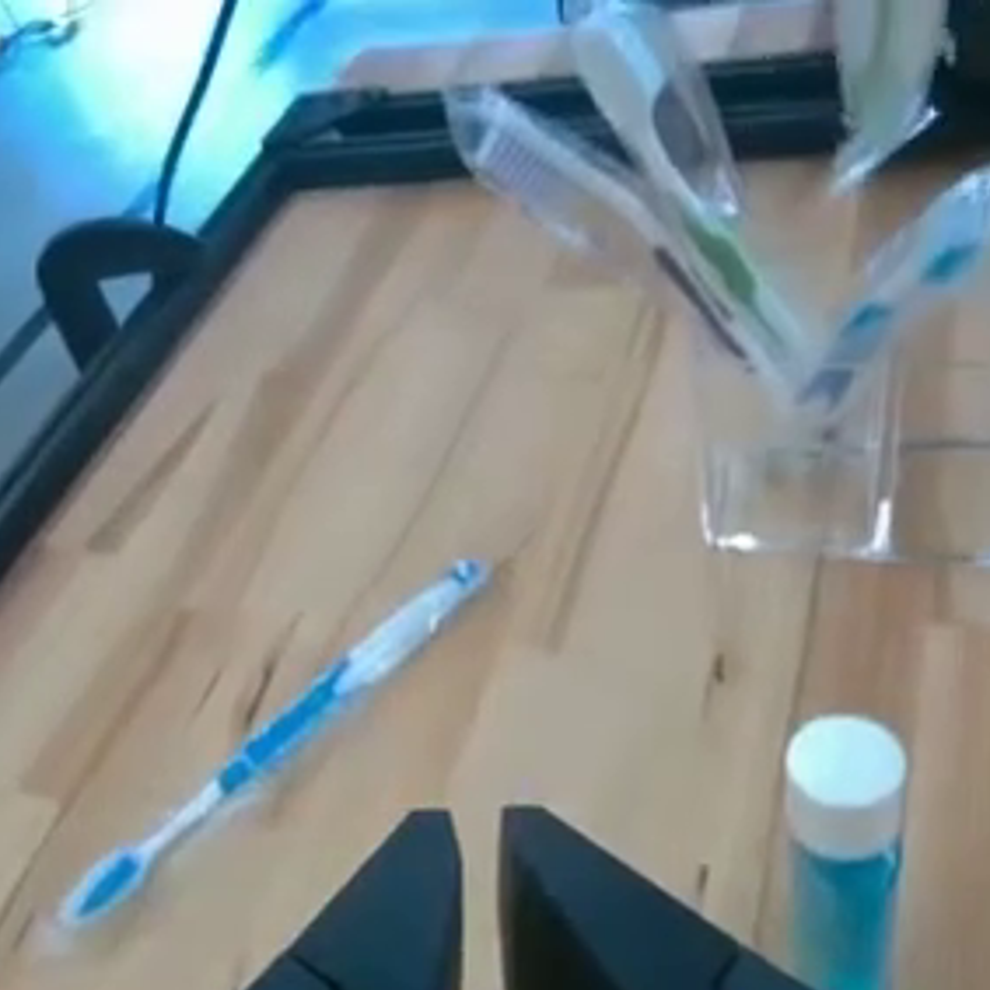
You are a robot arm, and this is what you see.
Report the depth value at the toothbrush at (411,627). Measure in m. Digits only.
0.392
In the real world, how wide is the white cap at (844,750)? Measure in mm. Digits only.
21
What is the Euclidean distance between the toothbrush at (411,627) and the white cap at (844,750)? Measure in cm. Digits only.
18.6
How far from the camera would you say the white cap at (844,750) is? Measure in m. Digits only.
0.227
